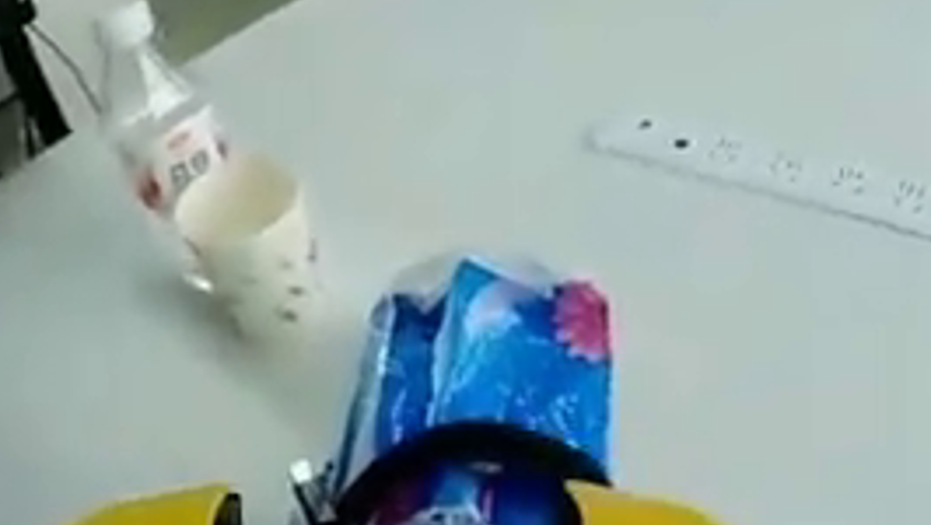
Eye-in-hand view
Q: From the camera's perspective, is 'to the left of the white power strip' a wrong description of where the bottle located at (x=166, y=131) is?
A: No.
Q: Wiping the photo from its right edge toward its left edge, which gets reached sooner, the white power strip or the paper cup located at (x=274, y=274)?
A: The white power strip.
Q: With a dark bar growing down from the image's top, would the paper cup stay uncovered longer than the bottle located at (x=166, y=131)?
A: Yes.
